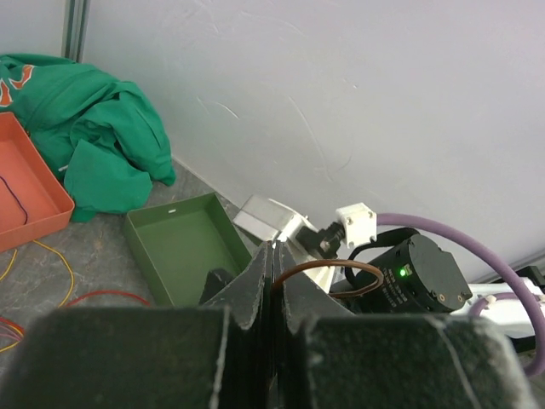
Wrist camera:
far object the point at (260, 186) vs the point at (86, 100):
point at (260, 186)
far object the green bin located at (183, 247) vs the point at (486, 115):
green bin located at (183, 247)
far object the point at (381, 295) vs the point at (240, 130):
point at (240, 130)
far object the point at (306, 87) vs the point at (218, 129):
point at (218, 129)
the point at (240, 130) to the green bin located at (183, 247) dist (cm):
27
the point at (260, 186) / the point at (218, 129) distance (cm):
16
